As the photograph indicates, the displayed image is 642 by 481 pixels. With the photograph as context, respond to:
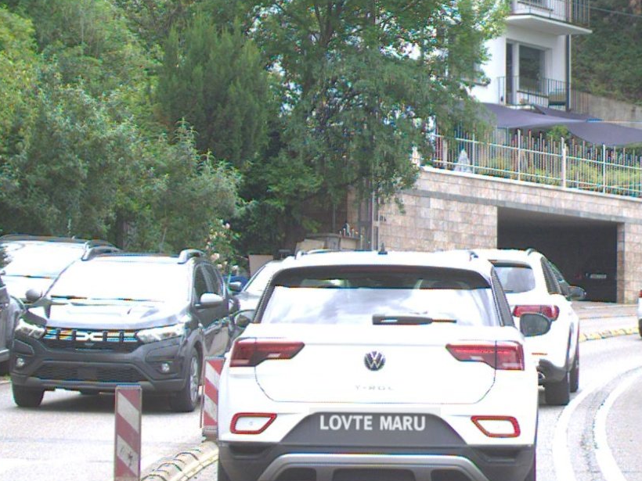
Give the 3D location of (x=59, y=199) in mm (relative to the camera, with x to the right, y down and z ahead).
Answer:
(-4039, -639, 41685)

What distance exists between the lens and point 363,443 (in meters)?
13.8

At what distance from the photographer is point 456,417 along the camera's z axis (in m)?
13.8

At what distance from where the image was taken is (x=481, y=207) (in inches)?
2532

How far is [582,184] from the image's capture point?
7863 centimetres

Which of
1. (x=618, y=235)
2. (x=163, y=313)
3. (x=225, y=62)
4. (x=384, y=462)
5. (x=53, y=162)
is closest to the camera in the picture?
(x=384, y=462)

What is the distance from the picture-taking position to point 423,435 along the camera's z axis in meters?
13.9

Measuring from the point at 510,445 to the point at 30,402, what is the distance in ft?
43.6

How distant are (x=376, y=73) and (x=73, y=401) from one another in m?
30.7

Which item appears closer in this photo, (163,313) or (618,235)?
(163,313)

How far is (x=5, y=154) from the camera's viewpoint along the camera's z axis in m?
40.7

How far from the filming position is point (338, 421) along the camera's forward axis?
1376 centimetres

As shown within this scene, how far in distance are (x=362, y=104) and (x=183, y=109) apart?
1056 cm

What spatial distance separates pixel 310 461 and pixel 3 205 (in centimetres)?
2598

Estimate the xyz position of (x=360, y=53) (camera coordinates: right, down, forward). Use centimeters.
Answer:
(88, -409, 5911)

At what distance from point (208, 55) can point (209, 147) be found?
3.82 m

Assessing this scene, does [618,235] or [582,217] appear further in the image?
[618,235]

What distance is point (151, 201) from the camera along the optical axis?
4761 cm

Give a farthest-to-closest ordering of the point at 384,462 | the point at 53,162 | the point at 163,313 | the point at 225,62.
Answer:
the point at 225,62 > the point at 53,162 > the point at 163,313 > the point at 384,462

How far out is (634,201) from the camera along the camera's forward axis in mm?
70458

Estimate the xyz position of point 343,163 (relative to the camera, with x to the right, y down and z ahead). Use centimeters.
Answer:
(47, -166, 5749)

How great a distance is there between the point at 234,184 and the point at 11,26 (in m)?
5.88

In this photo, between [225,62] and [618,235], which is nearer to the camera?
[225,62]
